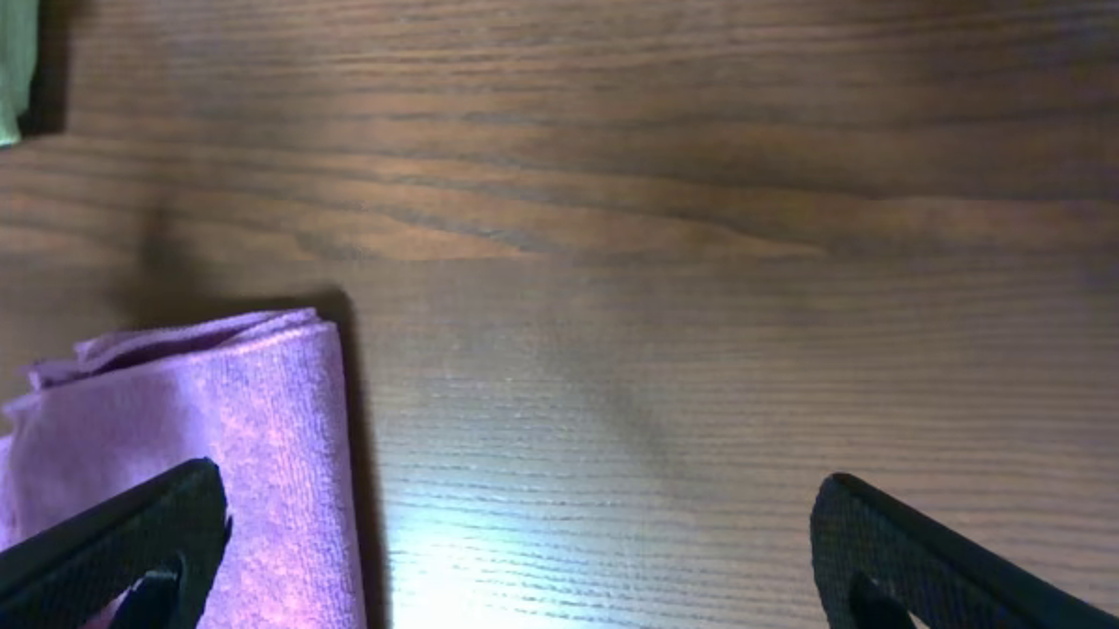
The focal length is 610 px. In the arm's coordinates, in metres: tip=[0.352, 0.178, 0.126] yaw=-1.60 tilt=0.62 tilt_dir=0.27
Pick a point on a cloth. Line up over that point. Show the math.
Cloth: pixel (223, 390)
Going straight down, the gripper lands at: (591, 446)
Offset right in the picture ≈ -0.138 m
Offset up in the picture ≈ 0.020 m
Picture right, in the arm's axes = (cos(yaw), sin(yaw)) = (cos(-1.60), sin(-1.60)) = (-0.029, -1.000)
Picture up, in the arm's axes = (-sin(yaw), cos(yaw)) = (1.000, -0.029)
Move = offset right × picture right + offset up × picture up = -0.138 × (-0.029, -1.000) + 0.020 × (1.000, -0.029) = (0.024, 0.137) m
Goal = tip + move = (0.352, 0.178) + (0.024, 0.137) = (0.376, 0.315) m
Length of the move = √(0.024² + 0.137²) = 0.139 m
Lined up before moving (within 0.02 m)? 0.139 ≥ 0.02, so no
